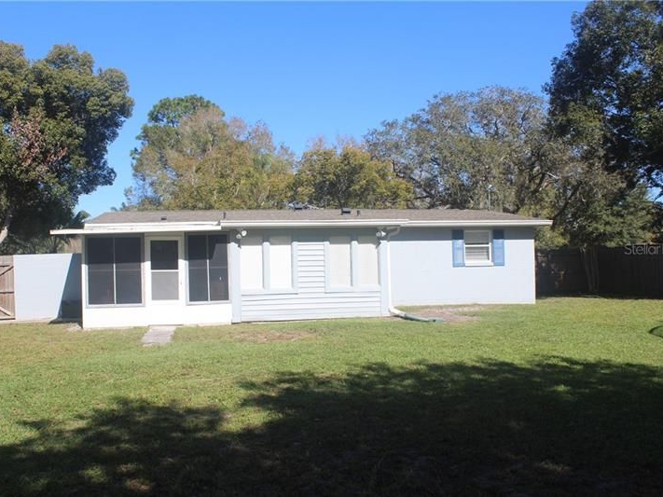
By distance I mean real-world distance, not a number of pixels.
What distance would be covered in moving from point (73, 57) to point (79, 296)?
10.7 m

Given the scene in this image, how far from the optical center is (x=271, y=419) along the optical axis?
5.75 meters

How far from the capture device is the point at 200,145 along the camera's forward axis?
38288 mm

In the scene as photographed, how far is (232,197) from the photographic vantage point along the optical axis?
89.4 feet

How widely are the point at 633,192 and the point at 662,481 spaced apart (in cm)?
1894

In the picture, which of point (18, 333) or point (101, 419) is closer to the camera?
point (101, 419)

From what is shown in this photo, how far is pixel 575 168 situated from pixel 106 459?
2086cm

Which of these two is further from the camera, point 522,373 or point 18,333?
point 18,333

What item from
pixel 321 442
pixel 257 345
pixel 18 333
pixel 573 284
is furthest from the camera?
pixel 573 284

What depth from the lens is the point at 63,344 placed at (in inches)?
432

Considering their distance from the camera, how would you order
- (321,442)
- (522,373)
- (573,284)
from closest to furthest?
1. (321,442)
2. (522,373)
3. (573,284)

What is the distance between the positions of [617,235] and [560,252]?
319cm

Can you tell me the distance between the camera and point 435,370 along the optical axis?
26.0ft

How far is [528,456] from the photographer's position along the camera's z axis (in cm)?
466

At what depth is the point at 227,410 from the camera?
239 inches

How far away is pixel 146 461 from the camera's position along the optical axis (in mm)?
4592

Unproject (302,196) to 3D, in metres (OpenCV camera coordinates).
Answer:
(-1.36, -2.44, 27.49)

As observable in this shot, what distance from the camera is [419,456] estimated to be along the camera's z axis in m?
4.70

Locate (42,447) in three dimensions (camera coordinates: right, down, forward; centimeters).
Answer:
(-246, 169, 494)

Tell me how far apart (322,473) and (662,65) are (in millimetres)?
18604

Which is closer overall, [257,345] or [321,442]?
[321,442]

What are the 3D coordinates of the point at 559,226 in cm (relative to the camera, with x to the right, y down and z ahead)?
(877, -86, 2297)

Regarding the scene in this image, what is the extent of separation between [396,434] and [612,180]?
18424 millimetres
